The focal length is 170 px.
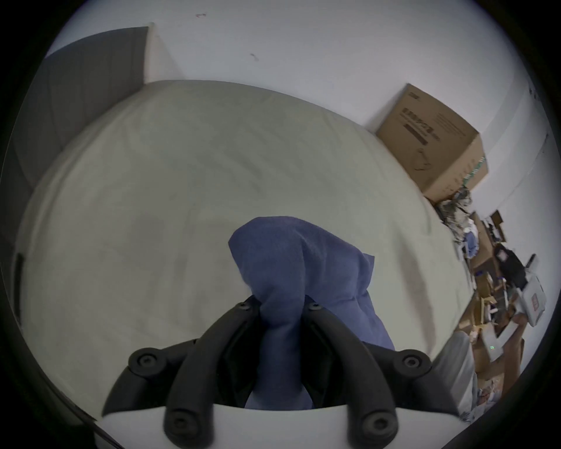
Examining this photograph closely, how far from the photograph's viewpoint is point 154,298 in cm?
13.7

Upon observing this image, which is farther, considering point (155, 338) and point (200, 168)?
point (200, 168)

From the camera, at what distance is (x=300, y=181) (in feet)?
1.037

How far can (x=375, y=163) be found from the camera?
555 millimetres

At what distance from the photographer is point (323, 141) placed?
47.2 centimetres

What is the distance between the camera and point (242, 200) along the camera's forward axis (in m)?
0.246

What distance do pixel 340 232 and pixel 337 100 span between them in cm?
95.5

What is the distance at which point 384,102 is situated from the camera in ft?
2.499

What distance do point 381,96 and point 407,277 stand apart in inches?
43.98

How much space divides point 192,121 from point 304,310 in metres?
0.458

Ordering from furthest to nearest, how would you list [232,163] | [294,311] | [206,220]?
[232,163], [206,220], [294,311]

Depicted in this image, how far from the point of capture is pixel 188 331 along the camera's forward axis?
0.438ft

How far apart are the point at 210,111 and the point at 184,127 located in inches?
4.98

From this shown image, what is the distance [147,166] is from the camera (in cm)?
21.8

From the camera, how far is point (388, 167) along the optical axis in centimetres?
60.8

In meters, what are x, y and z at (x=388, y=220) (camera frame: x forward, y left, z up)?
(0.363, -0.274, 0.012)

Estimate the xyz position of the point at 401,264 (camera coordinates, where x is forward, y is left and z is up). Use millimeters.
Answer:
(296, -265, -86)

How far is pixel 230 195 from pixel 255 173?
72 mm

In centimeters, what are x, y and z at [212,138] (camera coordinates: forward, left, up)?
(30.7, 14.8, 18.8)

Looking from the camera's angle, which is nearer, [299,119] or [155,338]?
[155,338]

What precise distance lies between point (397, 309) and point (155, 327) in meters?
0.371

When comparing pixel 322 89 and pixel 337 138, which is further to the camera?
pixel 322 89

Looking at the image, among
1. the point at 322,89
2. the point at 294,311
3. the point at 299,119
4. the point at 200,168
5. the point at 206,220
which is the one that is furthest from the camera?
the point at 322,89
